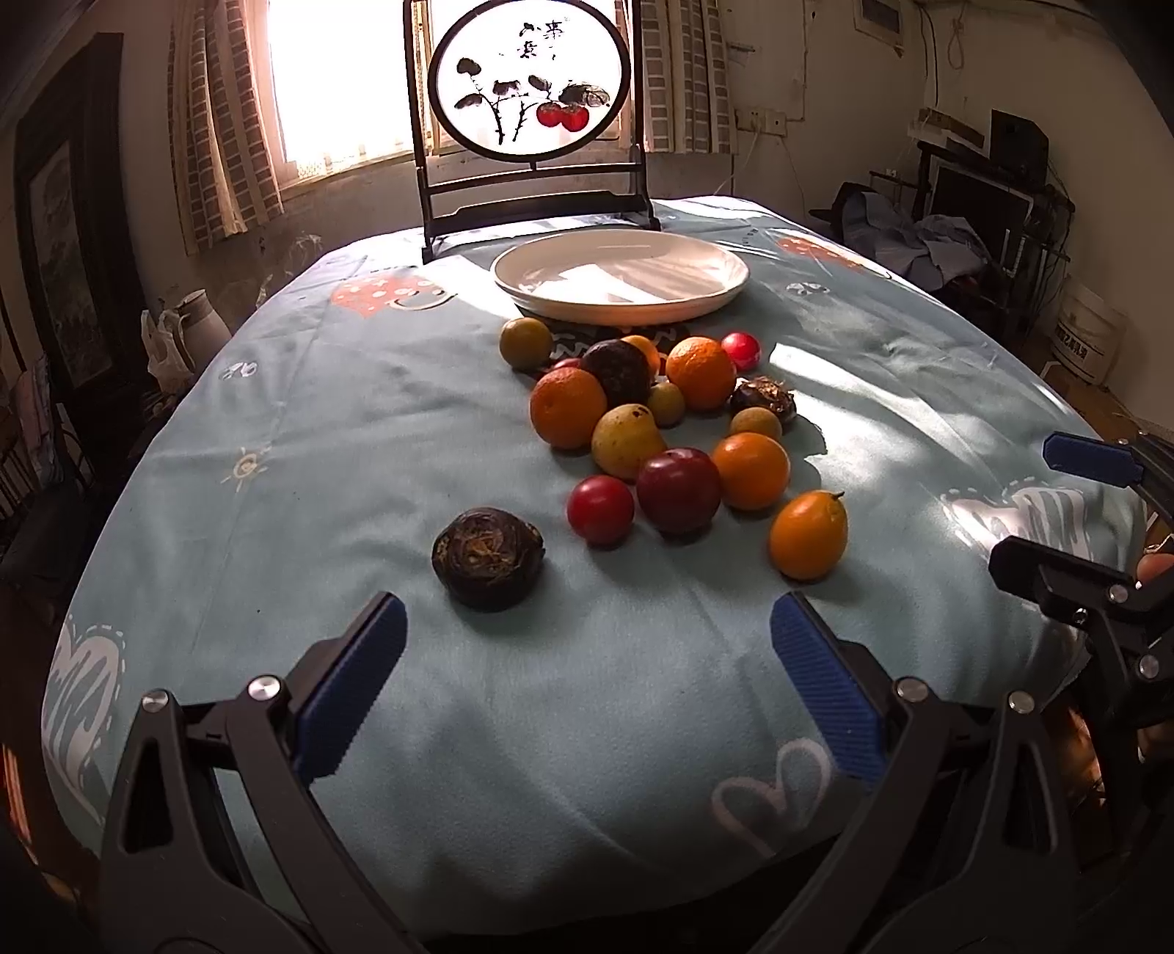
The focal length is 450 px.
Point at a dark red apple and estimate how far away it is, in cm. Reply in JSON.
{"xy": [679, 485], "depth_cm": 19.0}
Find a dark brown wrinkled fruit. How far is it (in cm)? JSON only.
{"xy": [486, 558], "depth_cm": 17.6}
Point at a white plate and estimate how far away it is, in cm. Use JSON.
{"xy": [593, 276], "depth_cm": 45.2}
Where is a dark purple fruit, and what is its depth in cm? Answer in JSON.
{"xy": [756, 392], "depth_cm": 25.9}
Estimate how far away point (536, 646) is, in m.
0.164
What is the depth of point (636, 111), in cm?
54.0
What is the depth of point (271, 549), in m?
0.203
